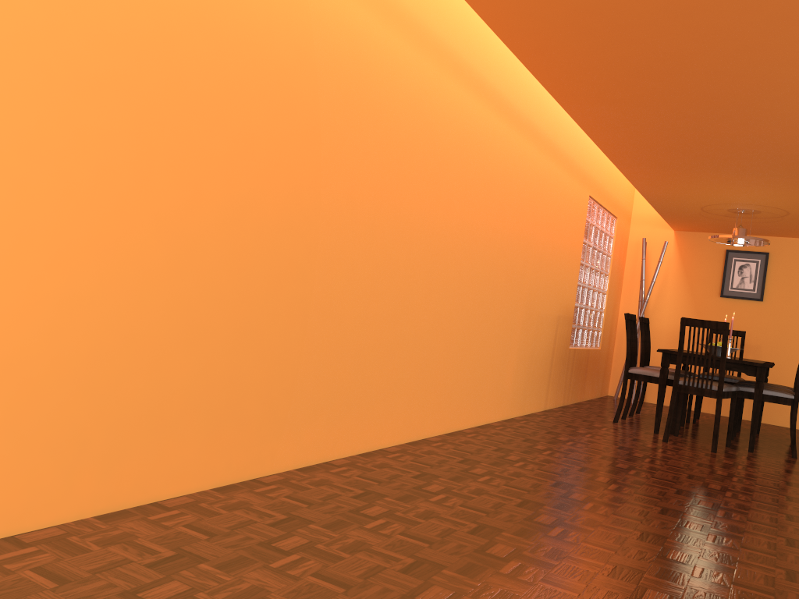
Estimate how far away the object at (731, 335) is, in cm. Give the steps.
Opposite edges: (732, 314), (728, 358)
True size ≈ 30.3 cm
Apparent size = √((732 - 728)² + (358 - 314)²) = 44 px
Focal length ≈ 690 px
Distance from the camera = focal length · true size / apparent size = 690 · 30.3 / 44 = 475.2 cm
